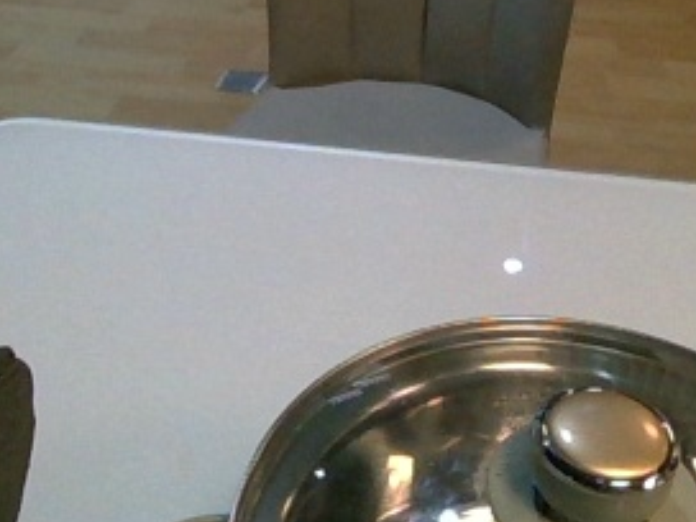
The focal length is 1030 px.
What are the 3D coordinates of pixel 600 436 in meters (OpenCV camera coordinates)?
(0.079, 0.055, 0.326)

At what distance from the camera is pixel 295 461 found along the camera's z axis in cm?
39.0

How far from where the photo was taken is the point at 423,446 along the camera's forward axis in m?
0.432

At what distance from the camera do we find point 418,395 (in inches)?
16.76

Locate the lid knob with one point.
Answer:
(607, 446)

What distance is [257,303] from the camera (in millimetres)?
695

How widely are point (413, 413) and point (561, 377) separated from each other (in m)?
0.065

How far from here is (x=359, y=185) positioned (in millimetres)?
821

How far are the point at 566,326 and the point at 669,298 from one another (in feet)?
0.970

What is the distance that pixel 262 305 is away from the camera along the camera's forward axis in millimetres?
693

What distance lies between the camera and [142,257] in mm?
734

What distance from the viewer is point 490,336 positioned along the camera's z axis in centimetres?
43.9

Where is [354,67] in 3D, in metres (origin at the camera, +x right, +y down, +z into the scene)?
(0.010, -0.312, 1.632)
